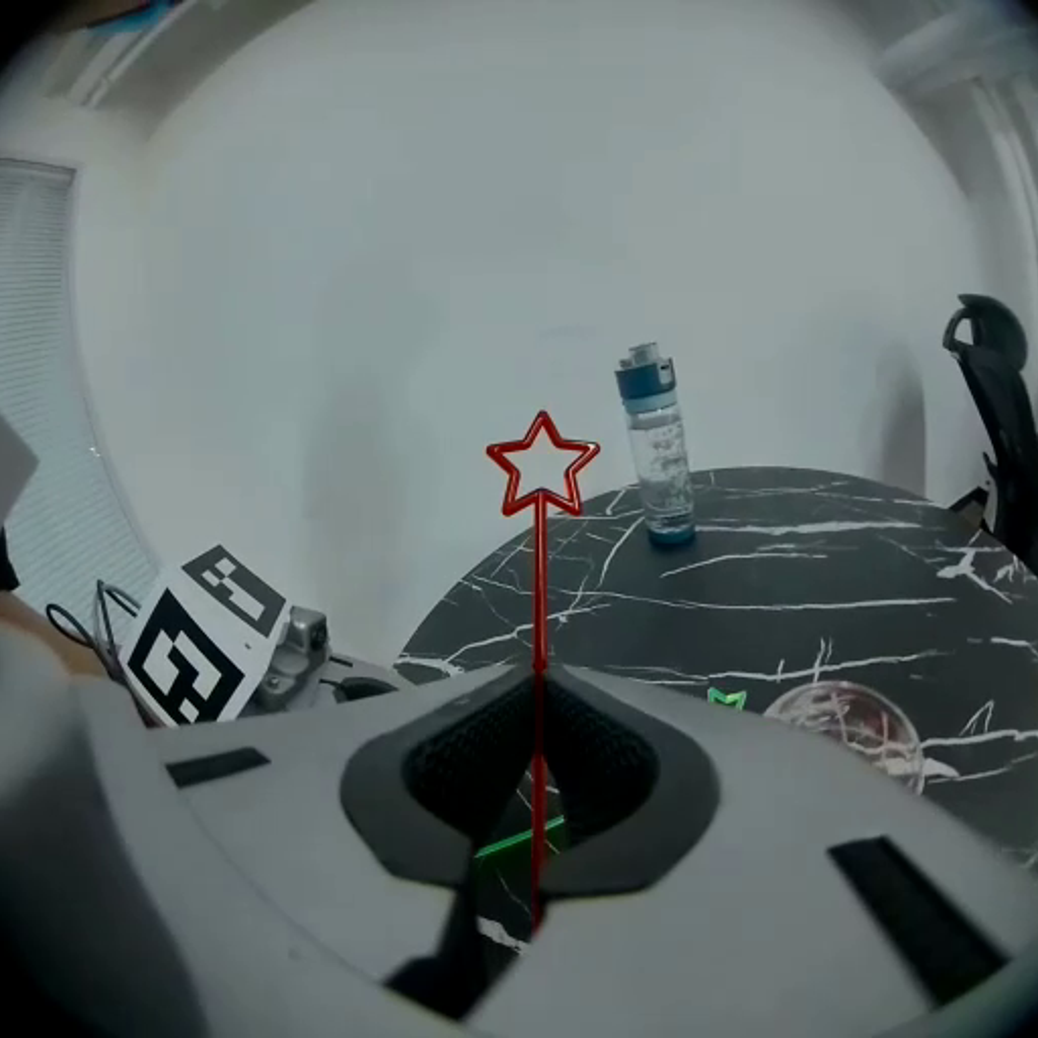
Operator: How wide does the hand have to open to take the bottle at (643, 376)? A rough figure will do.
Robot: 6 centimeters
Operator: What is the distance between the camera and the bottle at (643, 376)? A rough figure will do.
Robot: 32 centimeters
